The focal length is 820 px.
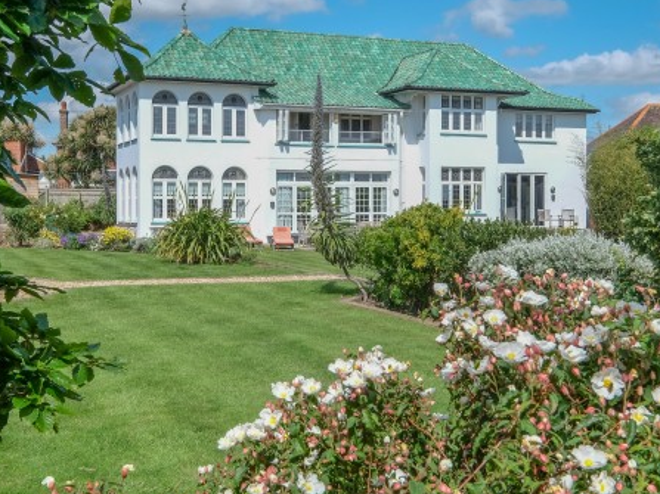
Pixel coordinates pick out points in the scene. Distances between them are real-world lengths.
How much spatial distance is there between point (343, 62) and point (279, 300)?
78.8 feet

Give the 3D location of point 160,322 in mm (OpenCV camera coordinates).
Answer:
(-2967, 1312, 14408)

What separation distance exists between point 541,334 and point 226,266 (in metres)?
19.8

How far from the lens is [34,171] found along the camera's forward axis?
76.1 m

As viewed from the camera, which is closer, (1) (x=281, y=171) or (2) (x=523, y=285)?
(2) (x=523, y=285)

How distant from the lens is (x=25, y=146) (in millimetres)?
63716

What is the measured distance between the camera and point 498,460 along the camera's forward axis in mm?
3385

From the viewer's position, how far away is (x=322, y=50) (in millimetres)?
39095

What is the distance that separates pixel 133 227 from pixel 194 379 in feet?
85.2

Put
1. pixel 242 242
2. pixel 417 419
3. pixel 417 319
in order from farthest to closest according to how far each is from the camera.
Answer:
pixel 242 242
pixel 417 319
pixel 417 419

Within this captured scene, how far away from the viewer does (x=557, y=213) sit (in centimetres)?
3970

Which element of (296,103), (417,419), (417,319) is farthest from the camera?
(296,103)

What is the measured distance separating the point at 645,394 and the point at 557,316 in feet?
2.52

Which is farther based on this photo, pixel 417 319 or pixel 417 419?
pixel 417 319

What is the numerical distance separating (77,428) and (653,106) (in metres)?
54.4

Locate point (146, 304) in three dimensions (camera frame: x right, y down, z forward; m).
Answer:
(-3.64, 1.14, 16.37)

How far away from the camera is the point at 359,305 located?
54.8 ft

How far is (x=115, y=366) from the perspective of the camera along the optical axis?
127 inches

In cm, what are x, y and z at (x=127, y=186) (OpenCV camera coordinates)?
(-907, -272, 3677)

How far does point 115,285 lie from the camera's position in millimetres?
19126

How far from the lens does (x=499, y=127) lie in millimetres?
38927

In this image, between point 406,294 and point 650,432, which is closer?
point 650,432

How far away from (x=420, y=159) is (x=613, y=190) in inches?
368
